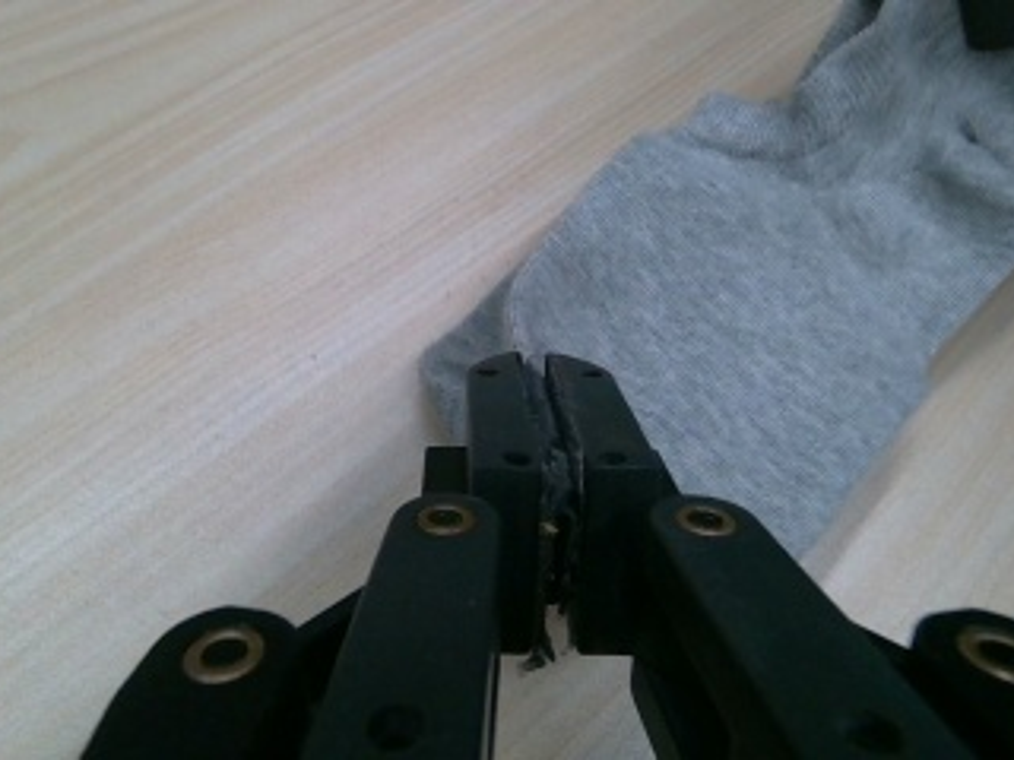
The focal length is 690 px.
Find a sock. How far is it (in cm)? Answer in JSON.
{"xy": [774, 251], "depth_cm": 14.6}
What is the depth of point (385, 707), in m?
0.048
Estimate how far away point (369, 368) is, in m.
0.149
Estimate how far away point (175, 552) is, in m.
0.128
